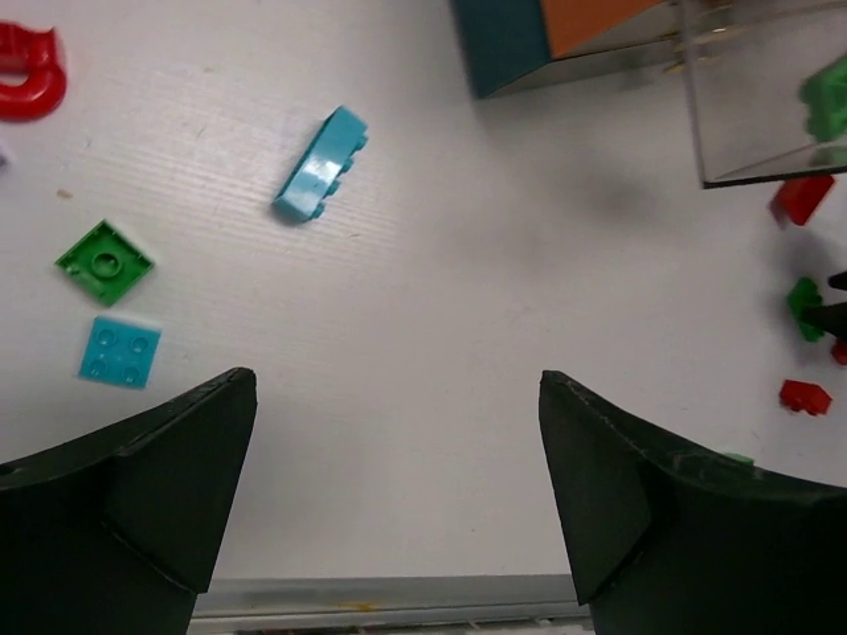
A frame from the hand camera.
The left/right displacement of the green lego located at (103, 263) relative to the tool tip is 153 millimetres left.
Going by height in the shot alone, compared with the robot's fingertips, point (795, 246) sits higher.
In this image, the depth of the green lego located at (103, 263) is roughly 263 millimetres.
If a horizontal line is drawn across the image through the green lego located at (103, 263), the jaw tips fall below it.
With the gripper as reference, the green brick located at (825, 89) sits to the right.
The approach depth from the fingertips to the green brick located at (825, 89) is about 159 millimetres.
